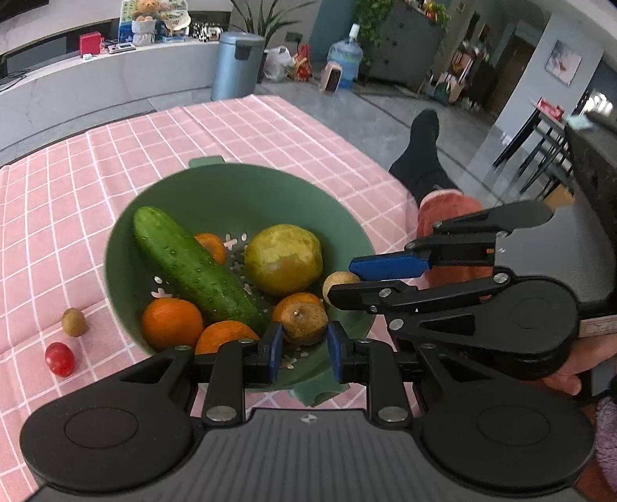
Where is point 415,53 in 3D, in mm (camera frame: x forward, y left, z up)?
(2355, -1098, 2037)

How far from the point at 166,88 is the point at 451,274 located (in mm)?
1674

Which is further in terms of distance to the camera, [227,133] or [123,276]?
[227,133]

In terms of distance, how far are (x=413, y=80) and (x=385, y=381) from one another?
11.405 ft

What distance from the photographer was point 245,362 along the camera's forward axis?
97 mm

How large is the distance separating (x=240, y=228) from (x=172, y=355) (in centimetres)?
20.8

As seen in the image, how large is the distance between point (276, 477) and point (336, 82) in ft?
7.12

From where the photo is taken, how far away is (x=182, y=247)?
185 millimetres

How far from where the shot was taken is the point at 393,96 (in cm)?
247.5

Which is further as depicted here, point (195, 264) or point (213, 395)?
point (195, 264)

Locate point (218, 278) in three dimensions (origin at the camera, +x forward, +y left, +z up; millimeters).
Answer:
(194, 62, -19)

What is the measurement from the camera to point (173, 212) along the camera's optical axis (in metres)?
0.23

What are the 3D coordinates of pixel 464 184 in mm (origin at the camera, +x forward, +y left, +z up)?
(1635, -986, 428)

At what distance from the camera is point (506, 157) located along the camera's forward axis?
212.3 cm

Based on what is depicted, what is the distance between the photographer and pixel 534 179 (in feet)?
7.33

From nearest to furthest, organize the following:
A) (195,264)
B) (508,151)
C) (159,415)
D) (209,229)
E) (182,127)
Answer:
1. (159,415)
2. (195,264)
3. (209,229)
4. (182,127)
5. (508,151)

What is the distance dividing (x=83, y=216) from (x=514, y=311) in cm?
37.6

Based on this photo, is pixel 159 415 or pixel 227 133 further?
pixel 227 133

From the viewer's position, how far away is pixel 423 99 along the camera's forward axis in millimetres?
2858

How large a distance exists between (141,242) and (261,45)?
4.721ft

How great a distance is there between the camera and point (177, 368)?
0.253ft

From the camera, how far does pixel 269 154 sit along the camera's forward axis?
416 mm

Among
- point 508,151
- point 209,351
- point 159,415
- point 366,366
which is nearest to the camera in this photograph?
point 159,415
